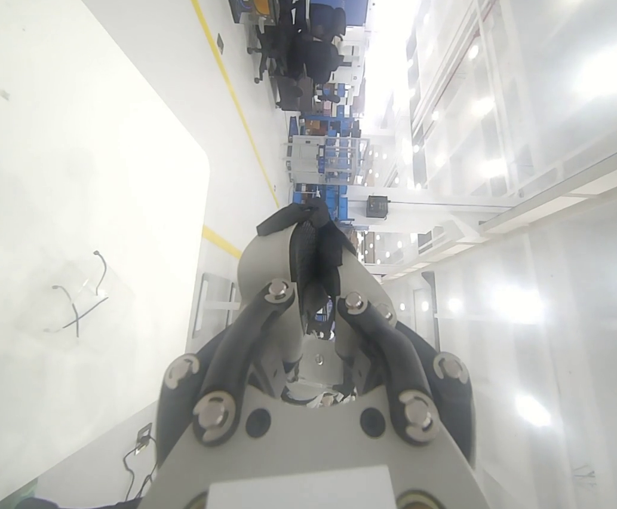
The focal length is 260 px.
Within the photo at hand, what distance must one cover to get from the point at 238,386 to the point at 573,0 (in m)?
6.64

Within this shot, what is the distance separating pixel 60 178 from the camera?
0.35 meters

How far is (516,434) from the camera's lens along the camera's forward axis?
14.420 feet

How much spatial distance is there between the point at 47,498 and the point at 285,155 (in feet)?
17.21

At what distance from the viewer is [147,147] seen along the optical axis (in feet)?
1.62

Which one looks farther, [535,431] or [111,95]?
[535,431]

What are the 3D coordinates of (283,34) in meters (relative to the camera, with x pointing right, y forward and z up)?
(-0.284, 2.948, 2.617)

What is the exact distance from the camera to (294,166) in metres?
5.57

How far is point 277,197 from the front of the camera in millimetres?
4869

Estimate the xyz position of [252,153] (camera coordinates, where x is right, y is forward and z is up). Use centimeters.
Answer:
(-69.1, 333.8, 131.7)

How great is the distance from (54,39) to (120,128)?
0.12 metres

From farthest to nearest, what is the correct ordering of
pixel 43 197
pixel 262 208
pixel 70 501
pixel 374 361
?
1. pixel 262 208
2. pixel 70 501
3. pixel 43 197
4. pixel 374 361

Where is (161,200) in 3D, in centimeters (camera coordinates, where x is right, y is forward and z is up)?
(-29.4, 55.1, 11.4)

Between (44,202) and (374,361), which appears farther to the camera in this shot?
(44,202)

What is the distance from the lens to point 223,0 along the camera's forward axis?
2151 mm

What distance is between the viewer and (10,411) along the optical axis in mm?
329

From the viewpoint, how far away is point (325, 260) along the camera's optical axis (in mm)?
121

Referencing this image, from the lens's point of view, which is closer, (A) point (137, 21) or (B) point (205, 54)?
(A) point (137, 21)

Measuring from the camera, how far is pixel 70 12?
32.9 centimetres

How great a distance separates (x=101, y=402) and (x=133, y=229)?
0.28 metres

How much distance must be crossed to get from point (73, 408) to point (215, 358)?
1.576 feet

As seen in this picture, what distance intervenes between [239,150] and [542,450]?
5.99 meters

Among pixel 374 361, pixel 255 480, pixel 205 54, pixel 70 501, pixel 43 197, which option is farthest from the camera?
pixel 205 54
